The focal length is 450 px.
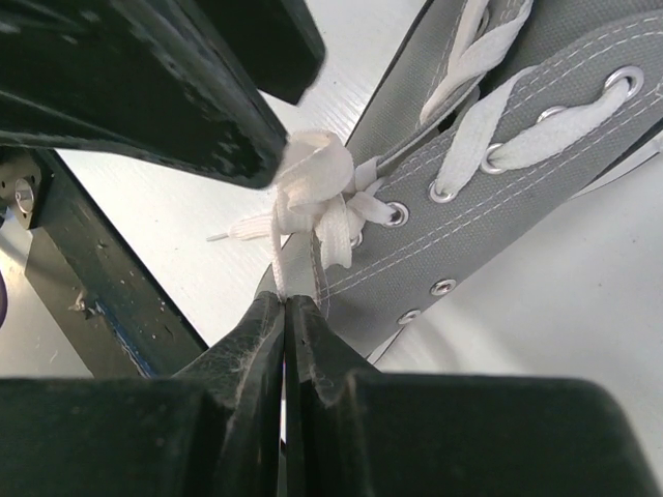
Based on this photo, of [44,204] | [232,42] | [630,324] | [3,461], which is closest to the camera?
[3,461]

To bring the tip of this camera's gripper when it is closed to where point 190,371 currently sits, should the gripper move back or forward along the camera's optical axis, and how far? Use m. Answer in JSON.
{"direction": "back", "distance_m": 0.066}

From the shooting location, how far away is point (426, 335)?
20.6cm

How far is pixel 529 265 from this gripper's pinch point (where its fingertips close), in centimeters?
9.7

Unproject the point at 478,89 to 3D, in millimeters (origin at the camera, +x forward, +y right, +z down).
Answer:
(129, 41, -45)

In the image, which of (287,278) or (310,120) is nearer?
(287,278)

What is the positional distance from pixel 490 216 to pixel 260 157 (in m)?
0.084

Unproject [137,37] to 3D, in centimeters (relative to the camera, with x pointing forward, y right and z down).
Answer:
(5.9, -2.7, -2.9)

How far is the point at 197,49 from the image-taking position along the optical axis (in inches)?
2.37

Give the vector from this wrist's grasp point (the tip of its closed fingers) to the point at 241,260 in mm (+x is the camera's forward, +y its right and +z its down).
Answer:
(106, -36, -11)

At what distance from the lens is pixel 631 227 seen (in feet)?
0.524

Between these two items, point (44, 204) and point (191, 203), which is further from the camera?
point (44, 204)

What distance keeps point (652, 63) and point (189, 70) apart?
113mm

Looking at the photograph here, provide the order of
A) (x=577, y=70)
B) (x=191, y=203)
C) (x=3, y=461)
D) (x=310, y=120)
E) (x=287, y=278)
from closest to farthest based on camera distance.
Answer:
1. (x=3, y=461)
2. (x=577, y=70)
3. (x=287, y=278)
4. (x=310, y=120)
5. (x=191, y=203)

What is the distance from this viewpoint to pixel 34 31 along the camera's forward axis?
0.194 ft

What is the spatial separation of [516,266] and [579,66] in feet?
0.276

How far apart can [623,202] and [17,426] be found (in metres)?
0.179

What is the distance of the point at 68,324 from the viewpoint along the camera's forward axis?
37.2cm

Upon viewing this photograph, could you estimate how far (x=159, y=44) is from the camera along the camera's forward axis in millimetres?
60

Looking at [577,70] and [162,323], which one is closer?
[577,70]

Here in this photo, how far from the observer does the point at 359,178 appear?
0.142 meters

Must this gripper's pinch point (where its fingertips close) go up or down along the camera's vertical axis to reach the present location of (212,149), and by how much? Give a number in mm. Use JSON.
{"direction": "up", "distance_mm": 35}

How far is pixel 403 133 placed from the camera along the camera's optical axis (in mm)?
154

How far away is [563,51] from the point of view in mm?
116

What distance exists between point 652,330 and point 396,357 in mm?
99

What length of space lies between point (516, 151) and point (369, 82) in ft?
0.298

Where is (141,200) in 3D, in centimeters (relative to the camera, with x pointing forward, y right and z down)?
(29.0, -12.8, -3.2)
